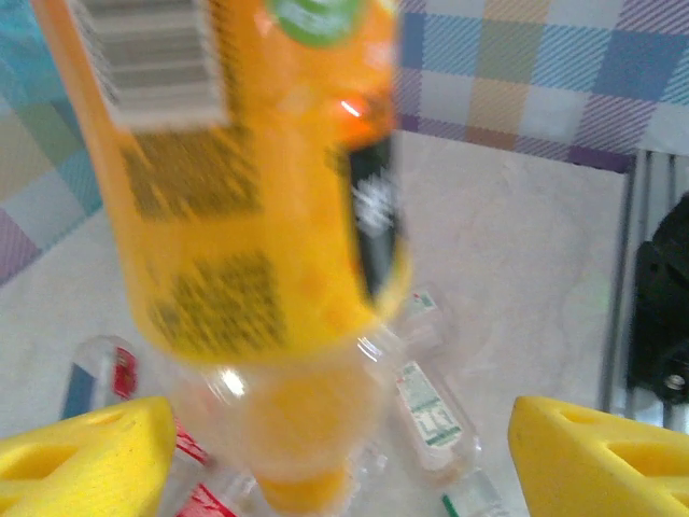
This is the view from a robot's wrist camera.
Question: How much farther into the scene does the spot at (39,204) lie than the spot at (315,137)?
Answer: The gap is 0.534 meters.

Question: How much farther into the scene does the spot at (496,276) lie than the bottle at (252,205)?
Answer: The gap is 0.438 meters.

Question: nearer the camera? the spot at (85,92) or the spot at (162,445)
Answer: The spot at (85,92) sits closer.

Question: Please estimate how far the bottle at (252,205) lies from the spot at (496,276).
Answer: It's about 0.483 meters.

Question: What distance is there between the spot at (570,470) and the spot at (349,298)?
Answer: Approximately 0.047 meters.

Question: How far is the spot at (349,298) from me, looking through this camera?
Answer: It's roughly 0.076 meters from the lens.

